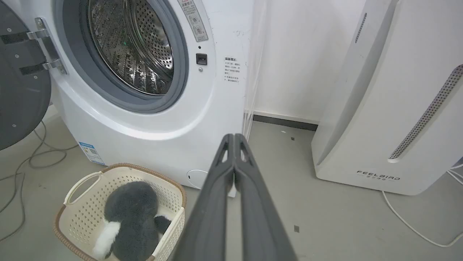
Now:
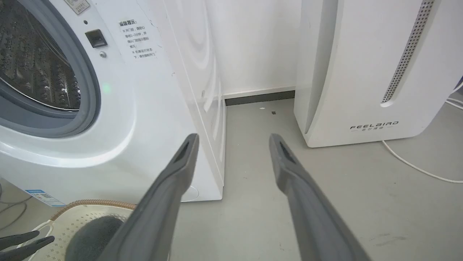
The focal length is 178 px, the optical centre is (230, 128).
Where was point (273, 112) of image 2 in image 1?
[292, 138]
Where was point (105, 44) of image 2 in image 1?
[205, 64]
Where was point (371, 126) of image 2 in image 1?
[375, 175]
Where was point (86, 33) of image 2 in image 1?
[196, 53]
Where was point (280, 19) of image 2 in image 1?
[322, 63]
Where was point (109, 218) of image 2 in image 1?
[145, 184]
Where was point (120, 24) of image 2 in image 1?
[226, 58]
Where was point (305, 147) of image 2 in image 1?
[313, 177]
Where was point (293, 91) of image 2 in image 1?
[316, 125]
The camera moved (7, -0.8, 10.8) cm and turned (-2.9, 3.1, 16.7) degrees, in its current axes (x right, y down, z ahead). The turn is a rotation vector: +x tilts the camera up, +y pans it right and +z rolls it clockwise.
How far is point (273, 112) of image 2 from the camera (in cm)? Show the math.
Match in image 1: (292, 138)
Lens distortion: small
Without the rotation = (292, 138) rotated by (2.9, -3.1, -16.7) degrees = (281, 112)
Shift in x = 281 - 273 = 8 px, too small to triangulate
Estimated depth ≈ 82.5 cm
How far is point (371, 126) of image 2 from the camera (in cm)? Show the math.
Match in image 1: (375, 175)
Lens distortion: too large to triangulate
Estimated depth ≈ 53.6 cm
